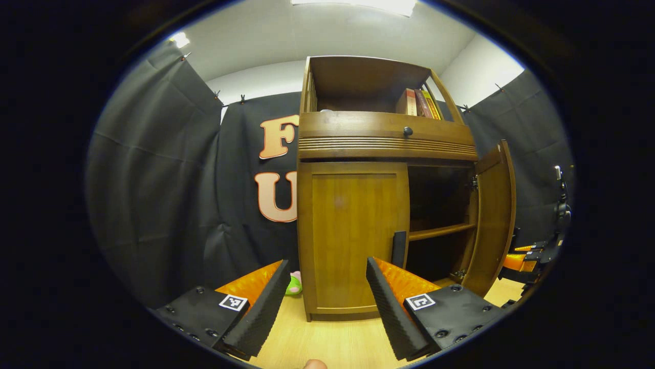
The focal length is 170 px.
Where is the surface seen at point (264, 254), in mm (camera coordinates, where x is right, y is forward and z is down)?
(-403, 929, 503)

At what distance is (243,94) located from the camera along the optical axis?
1111mm

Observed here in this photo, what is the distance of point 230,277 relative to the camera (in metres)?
0.747

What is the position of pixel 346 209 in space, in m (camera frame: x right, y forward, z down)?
(0.049, 0.394, 0.062)

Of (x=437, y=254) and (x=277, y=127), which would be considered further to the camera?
(x=277, y=127)

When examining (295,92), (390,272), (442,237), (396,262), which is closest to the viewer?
(390,272)

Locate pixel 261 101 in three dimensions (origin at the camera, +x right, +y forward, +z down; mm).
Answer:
(-518, 1057, -768)

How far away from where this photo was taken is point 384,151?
38.1 centimetres

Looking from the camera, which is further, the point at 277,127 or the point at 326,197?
the point at 277,127

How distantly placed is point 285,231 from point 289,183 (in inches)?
12.97

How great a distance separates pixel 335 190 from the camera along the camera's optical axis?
1.304 feet

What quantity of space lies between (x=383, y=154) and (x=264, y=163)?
31.06 inches

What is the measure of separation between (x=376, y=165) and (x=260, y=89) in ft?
4.490

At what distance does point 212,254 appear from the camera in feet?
2.263

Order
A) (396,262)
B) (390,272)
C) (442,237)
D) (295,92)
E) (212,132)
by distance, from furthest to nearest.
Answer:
(295,92)
(212,132)
(442,237)
(396,262)
(390,272)

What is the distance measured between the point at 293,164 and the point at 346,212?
640 millimetres

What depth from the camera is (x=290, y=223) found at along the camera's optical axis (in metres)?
0.930

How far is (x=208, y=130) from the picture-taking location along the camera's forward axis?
81.9cm

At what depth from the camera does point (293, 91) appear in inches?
41.69

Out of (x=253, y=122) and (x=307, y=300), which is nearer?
(x=307, y=300)

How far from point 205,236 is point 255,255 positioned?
0.376 meters

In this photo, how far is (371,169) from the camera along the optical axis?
39.4 centimetres

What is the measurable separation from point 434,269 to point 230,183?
1.258m
